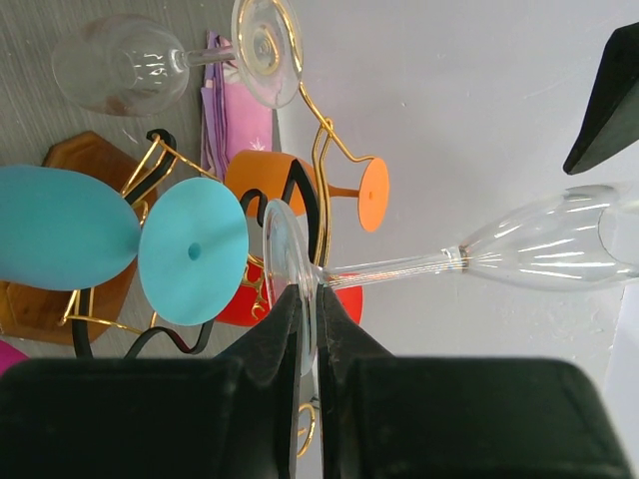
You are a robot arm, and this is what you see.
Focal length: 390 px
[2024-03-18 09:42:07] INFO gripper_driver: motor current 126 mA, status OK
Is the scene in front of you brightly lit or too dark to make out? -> The scene is well lit, and the objects are easy to make out.
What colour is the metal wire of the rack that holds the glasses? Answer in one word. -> Gold
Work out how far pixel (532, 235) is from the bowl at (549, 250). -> 1.0 cm
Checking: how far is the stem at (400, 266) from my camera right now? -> 17.0 cm
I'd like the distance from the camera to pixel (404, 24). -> 60.6 cm
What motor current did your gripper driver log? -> 126 mA
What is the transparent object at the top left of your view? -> A clear wine glass
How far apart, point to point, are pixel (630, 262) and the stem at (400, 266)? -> 11.5 cm
